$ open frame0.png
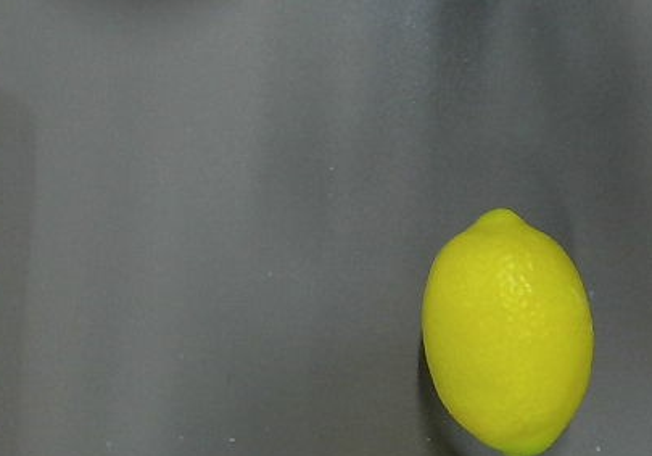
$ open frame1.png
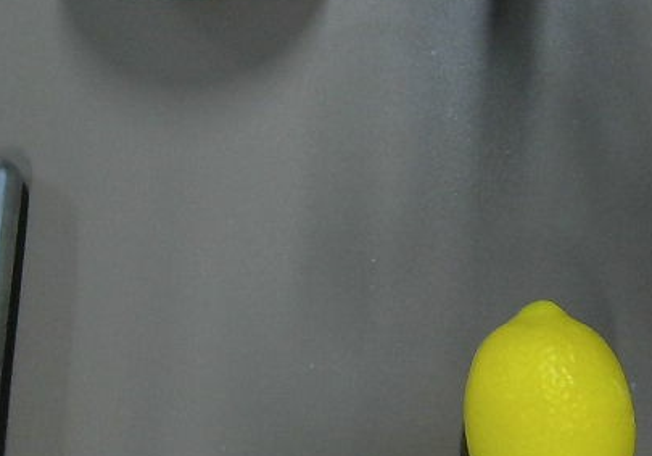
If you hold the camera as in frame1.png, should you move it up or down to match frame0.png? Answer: Down
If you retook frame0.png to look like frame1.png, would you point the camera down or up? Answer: Up
